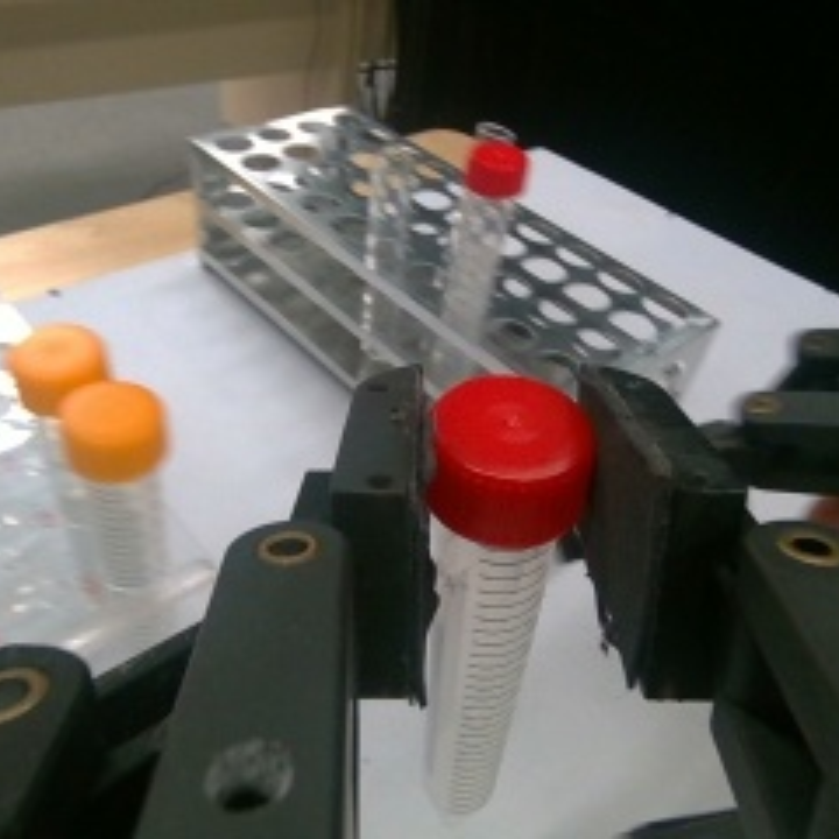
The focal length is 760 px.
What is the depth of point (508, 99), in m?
1.411
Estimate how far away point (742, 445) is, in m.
0.149
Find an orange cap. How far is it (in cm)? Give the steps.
Pixel: (54, 361)
Opposite edges: (18, 389), (96, 336)
Size in the image = √((96 - 18)² + (389 - 336)²) = 94 px
Physical size ≈ 2.0 cm
Distance from the camera = focal length · physical size / size in the image = 760 · 2.0 / 94 = 16.2 cm
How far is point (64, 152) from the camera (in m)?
2.035
